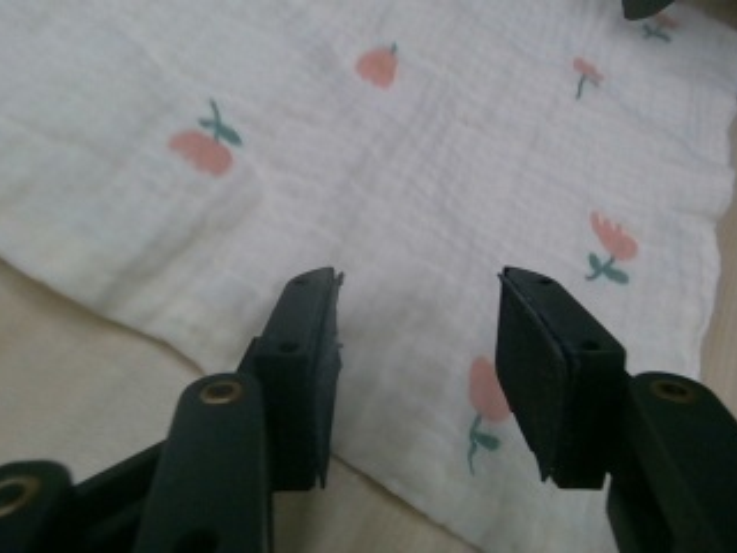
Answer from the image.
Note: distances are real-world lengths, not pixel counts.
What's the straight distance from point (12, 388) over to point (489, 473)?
about 10.9 cm
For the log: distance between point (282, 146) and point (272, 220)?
about 2.8 cm
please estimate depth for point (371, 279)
about 14.0 cm
